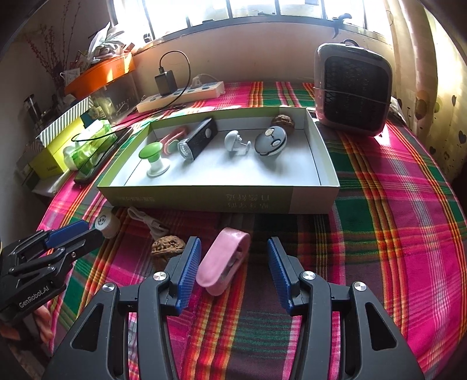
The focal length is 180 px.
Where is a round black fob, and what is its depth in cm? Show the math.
Location: (270, 143)
Endpoints: (256, 152), (286, 132)
Size in the image = sqrt((286 - 256)^2 + (152 - 132)^2) = 36 px
Physical size ≈ 4.1 cm
Depth = focal length * physical size / size in the image = 180 * 4.1 / 36 = 20.5 cm
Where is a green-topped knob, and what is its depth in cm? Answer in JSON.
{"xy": [153, 159], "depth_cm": 20.3}
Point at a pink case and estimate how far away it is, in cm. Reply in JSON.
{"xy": [223, 260], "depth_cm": 11.0}
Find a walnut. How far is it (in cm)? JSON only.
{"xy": [168, 245], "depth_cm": 12.3}
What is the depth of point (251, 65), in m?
0.439
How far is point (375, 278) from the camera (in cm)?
9.7
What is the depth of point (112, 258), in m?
0.145
